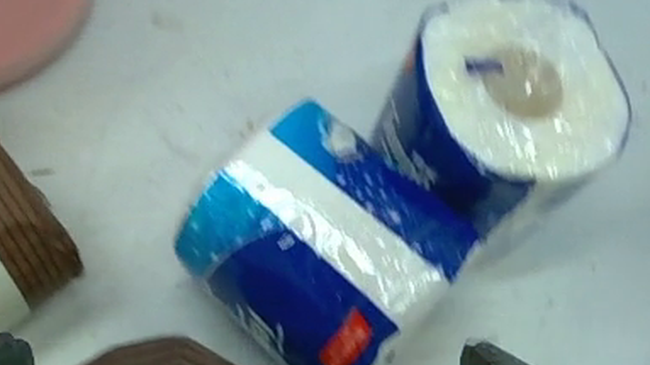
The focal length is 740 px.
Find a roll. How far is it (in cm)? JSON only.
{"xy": [321, 245], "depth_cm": 31.3}
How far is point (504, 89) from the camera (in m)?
0.34
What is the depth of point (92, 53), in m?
0.46
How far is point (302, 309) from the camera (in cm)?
31.7
